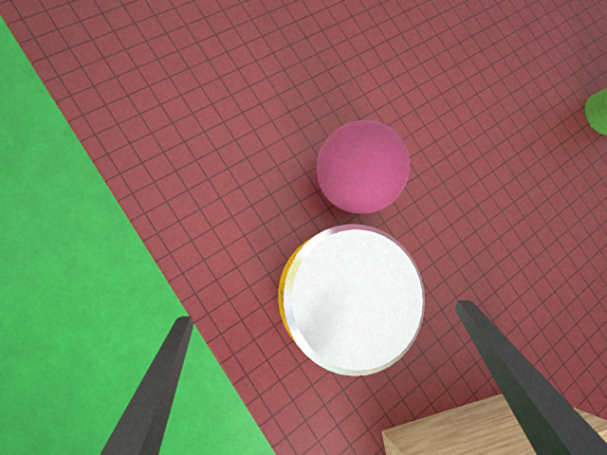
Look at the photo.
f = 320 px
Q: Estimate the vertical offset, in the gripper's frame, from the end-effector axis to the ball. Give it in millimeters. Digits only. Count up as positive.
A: 19
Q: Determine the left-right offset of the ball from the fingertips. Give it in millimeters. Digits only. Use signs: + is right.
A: 29
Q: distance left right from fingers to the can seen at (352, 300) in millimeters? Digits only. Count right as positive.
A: 23
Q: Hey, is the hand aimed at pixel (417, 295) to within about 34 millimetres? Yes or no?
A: No
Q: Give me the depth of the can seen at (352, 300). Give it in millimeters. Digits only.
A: 178
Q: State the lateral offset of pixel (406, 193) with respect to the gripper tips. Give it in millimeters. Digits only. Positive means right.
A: 75
